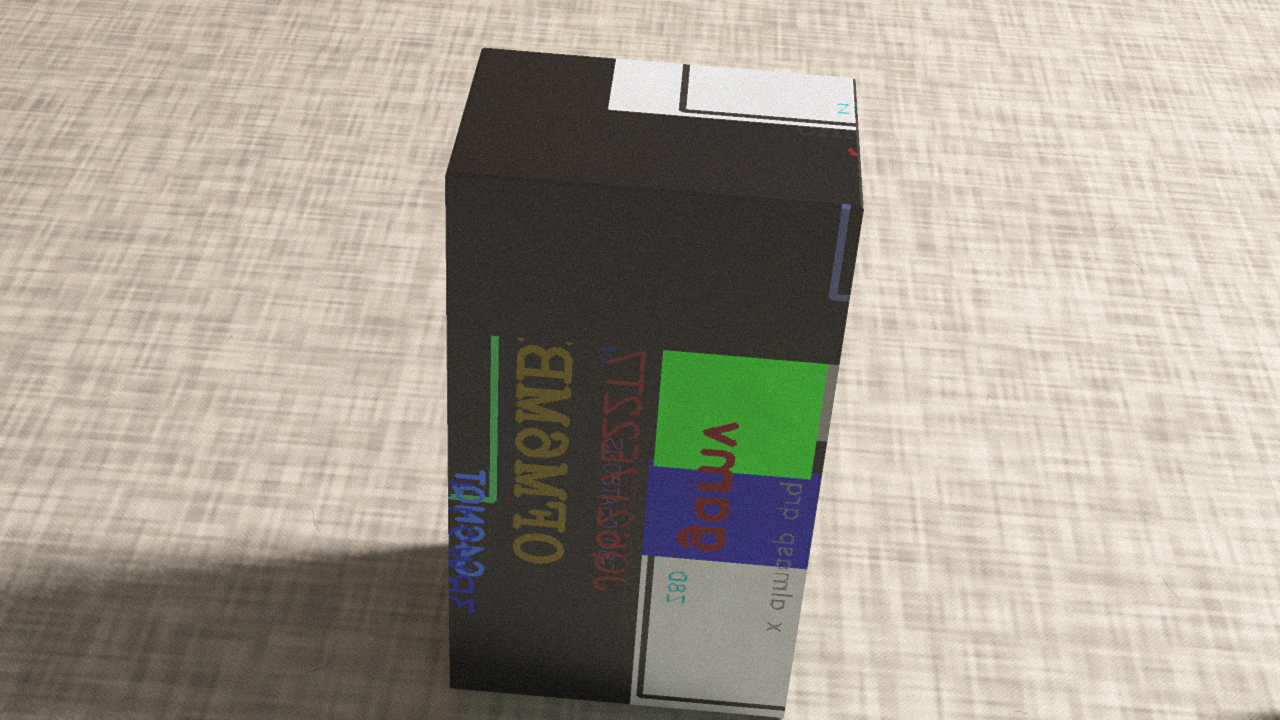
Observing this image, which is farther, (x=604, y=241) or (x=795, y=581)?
(x=795, y=581)

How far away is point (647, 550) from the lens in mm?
454

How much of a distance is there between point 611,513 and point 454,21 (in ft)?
1.337

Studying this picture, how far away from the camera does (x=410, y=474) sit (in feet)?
1.834

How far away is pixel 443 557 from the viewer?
0.531 m

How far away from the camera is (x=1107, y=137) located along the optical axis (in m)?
0.752

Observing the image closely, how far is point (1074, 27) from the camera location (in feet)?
2.728

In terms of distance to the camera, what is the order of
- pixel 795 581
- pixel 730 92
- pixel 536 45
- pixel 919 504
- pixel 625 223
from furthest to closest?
pixel 536 45 → pixel 919 504 → pixel 795 581 → pixel 730 92 → pixel 625 223

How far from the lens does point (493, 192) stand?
1.289 ft

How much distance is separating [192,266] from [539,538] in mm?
242

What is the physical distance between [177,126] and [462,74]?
12.1 cm

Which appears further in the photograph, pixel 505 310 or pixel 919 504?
pixel 919 504

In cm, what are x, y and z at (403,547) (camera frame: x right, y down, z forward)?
(-7.0, 5.5, 53.3)

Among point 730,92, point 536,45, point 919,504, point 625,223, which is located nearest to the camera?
point 625,223

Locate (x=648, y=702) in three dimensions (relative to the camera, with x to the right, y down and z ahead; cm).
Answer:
(0.2, 9.3, 48.8)

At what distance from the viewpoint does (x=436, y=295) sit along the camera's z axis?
2.084ft

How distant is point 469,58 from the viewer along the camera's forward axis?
77.4 cm

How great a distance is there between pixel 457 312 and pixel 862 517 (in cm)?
19.0

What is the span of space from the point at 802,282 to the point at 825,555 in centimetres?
16.0

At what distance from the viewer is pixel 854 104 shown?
0.425m

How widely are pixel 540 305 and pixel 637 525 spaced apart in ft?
0.229

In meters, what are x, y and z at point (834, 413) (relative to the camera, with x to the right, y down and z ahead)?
(0.064, 0.018, 0.595)
